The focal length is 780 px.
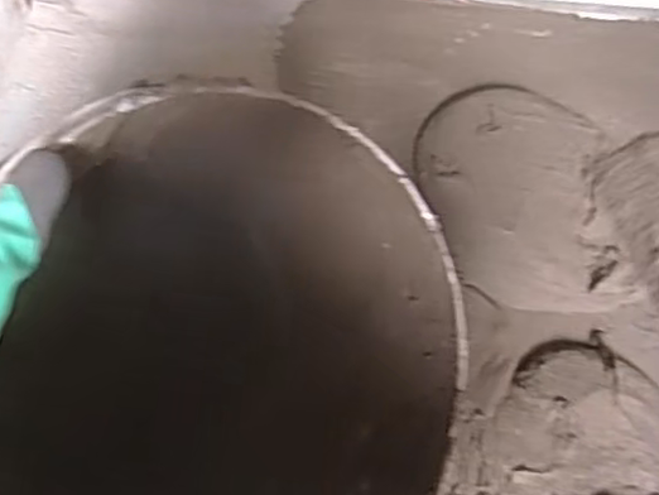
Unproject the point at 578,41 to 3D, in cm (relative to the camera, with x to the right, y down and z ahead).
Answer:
(31.7, -26.7, 101.9)

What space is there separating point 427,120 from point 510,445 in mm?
375

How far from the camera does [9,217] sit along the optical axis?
33.3 cm

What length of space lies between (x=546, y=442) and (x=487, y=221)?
0.755ft

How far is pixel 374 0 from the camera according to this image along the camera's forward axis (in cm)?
101.1

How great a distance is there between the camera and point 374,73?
3.195ft

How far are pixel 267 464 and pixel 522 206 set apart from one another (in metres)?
0.42

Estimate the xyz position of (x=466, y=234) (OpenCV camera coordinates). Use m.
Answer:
(0.148, -0.017, 0.878)

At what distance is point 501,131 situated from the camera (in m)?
0.90

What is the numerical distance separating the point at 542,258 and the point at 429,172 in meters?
0.15

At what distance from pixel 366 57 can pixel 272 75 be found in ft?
0.41

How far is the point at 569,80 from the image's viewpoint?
3.259 feet

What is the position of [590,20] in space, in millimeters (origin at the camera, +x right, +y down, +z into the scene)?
(339, -300, 1041)

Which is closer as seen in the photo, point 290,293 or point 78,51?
point 290,293

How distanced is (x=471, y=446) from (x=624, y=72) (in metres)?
0.52

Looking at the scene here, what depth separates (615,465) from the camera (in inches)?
30.91

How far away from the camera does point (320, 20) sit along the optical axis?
99.0cm

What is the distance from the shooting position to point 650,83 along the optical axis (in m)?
0.99

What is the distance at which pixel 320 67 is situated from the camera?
3.182 feet
